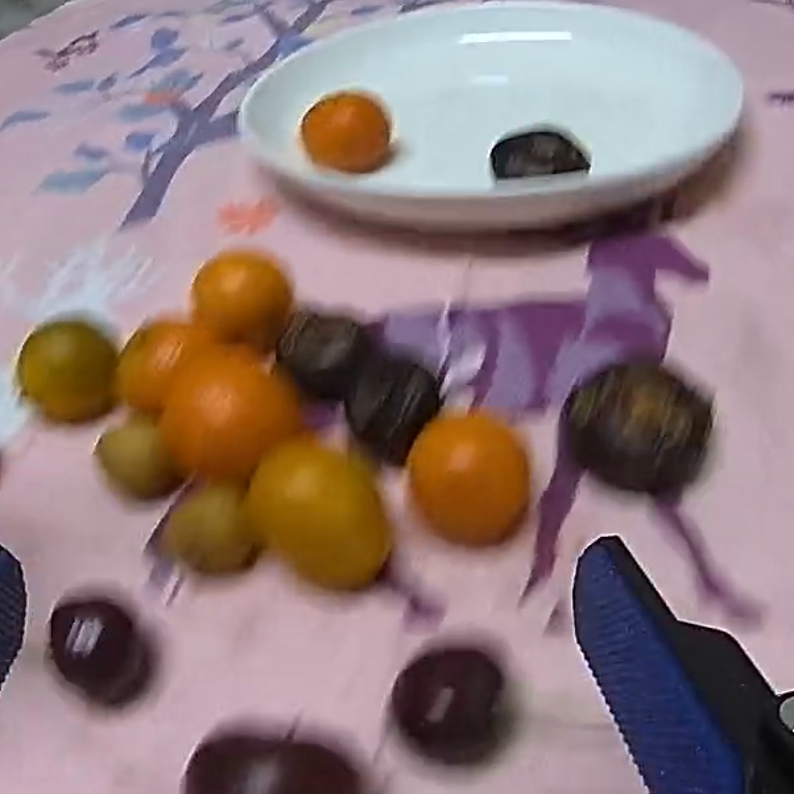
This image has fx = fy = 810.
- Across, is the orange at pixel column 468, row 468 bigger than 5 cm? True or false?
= False.
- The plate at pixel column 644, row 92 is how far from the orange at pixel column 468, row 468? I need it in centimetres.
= 29.3
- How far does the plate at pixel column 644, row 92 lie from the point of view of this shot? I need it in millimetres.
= 400
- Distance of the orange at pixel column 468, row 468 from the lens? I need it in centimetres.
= 20.5
